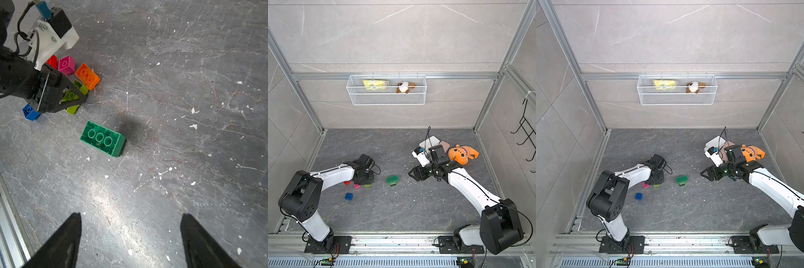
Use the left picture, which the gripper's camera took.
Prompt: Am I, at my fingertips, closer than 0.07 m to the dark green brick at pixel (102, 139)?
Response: nope

